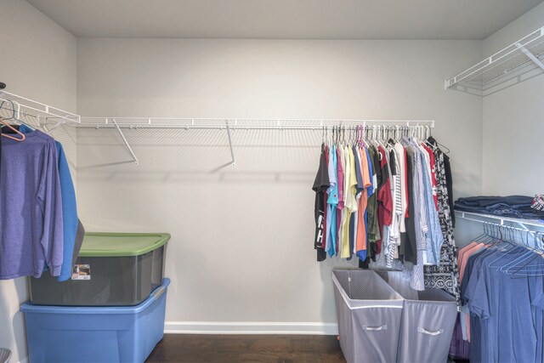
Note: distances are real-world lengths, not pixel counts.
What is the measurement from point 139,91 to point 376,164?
206cm

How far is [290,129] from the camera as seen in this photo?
6.94 feet

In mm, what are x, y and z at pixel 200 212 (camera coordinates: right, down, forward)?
(-635, 271, 2141)

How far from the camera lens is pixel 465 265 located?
172cm

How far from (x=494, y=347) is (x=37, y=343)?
297 cm

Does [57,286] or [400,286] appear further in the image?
[400,286]

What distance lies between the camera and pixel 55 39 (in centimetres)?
194

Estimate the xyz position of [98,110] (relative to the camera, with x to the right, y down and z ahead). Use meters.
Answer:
(-1.54, -0.62, 2.14)

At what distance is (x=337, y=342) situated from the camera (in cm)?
201

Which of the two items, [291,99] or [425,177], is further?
[291,99]

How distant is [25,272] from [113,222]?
0.87 m

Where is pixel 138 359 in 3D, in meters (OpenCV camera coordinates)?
(-0.92, 1.23, 1.67)

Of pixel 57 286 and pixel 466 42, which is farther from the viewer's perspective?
pixel 466 42

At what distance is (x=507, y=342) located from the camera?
1.40m

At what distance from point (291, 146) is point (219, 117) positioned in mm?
680

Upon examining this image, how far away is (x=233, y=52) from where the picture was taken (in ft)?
7.00

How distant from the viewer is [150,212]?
2.14 metres

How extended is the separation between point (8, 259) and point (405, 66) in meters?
3.02

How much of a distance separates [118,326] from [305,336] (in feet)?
4.72

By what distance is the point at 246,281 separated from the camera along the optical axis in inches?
84.0

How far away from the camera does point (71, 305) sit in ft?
5.41
